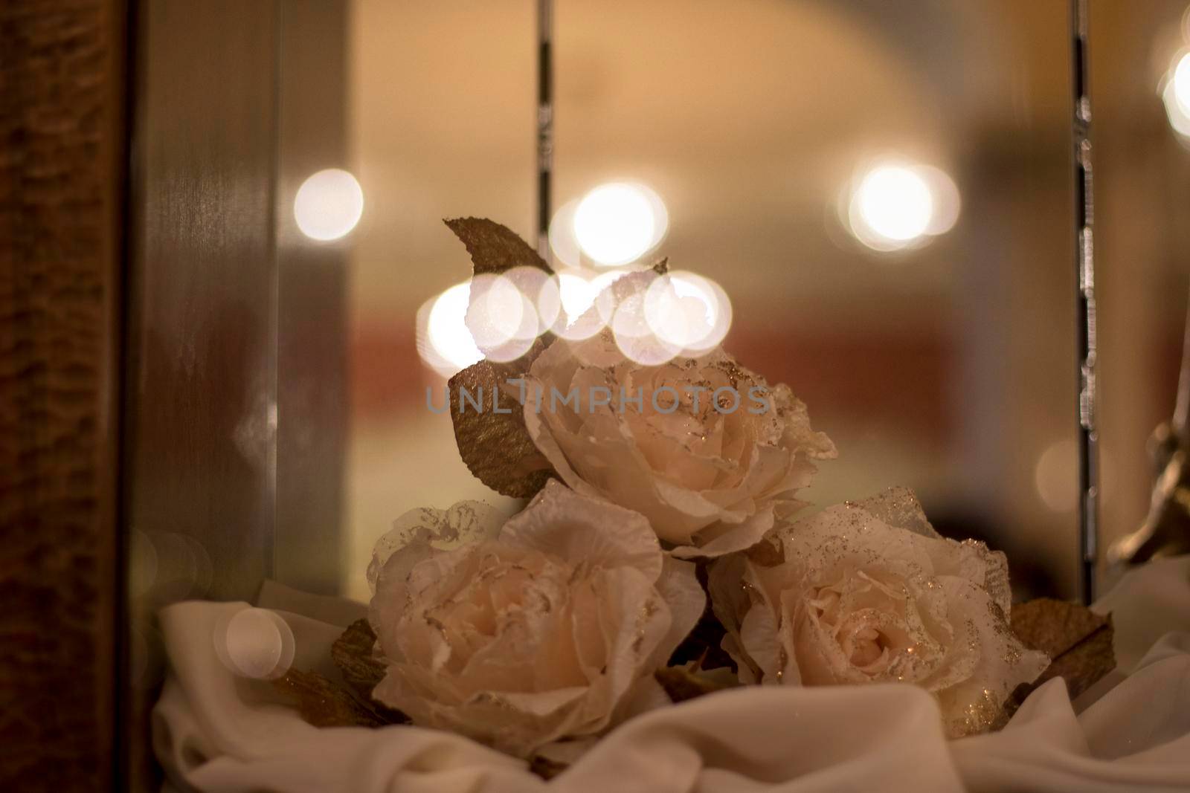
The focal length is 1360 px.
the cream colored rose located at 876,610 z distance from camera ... 39 cm
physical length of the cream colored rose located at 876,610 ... 10 cm
